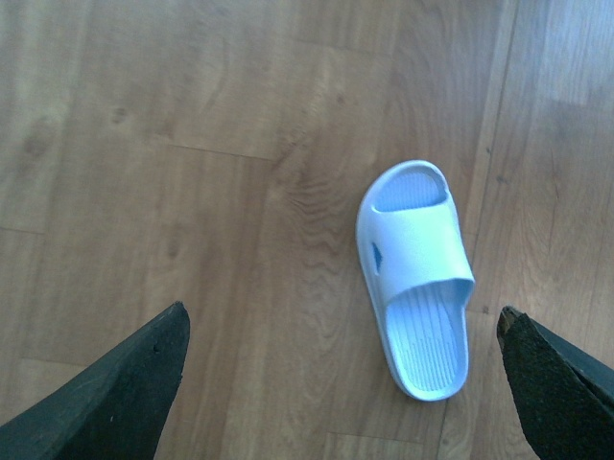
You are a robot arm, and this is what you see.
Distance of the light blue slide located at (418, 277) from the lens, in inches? 13.4 inches or so.
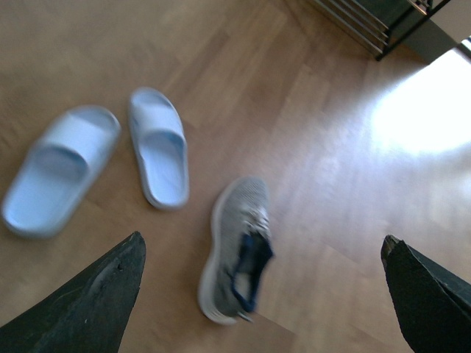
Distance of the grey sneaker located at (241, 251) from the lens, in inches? 18.1 inches or so.
